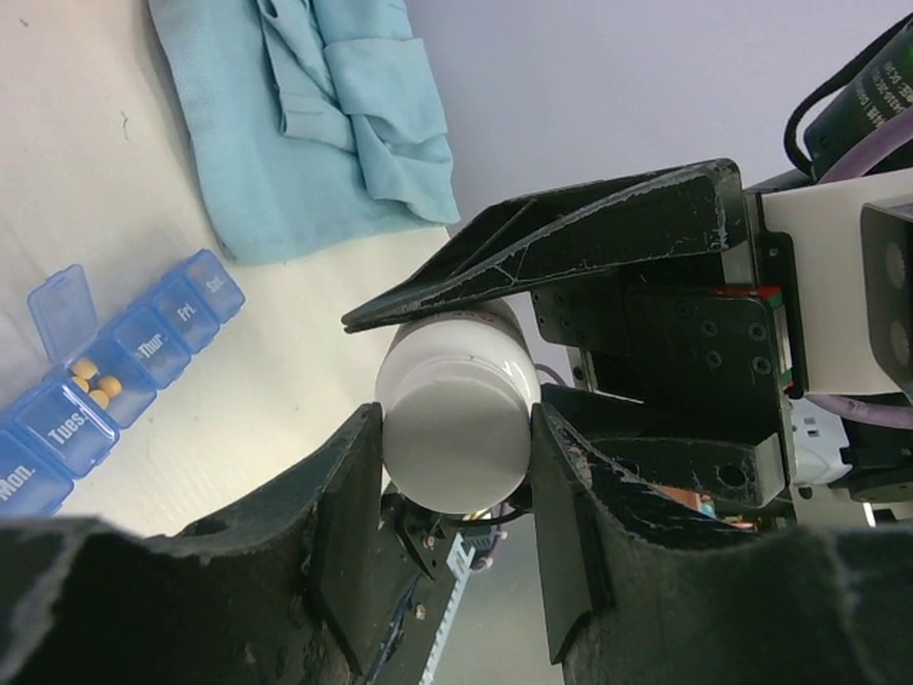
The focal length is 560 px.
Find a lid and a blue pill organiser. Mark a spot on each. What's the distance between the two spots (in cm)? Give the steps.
Lid: pixel (62, 306), depth ≈ 22.5 cm
Blue pill organiser: pixel (59, 434), depth ≈ 22.6 cm
Difference across the image ≈ 5.3 cm
Depth difference = 22.6 - 22.5 = 0.1 cm
Straight-line distance = √(difference across the image² + depth difference²) = √(5.3² + 0.1²) = 5.3 cm
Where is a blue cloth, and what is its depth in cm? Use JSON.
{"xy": [308, 99], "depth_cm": 44.7}
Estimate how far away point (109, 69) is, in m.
0.31
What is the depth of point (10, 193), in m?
0.25
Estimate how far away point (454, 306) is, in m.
0.17
